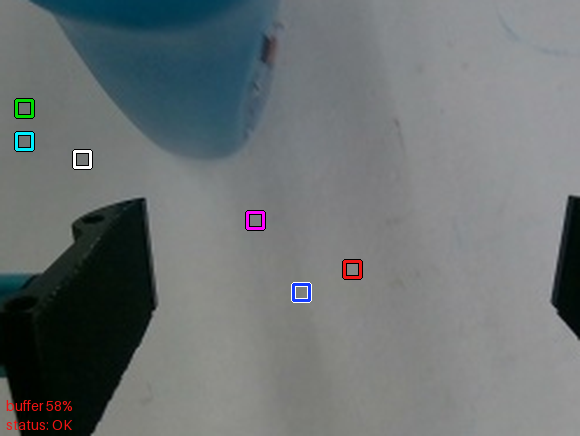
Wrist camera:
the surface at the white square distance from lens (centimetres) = 21
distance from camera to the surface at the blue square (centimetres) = 22
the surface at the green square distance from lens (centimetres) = 21
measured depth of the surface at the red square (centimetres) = 23
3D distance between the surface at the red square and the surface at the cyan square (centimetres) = 15
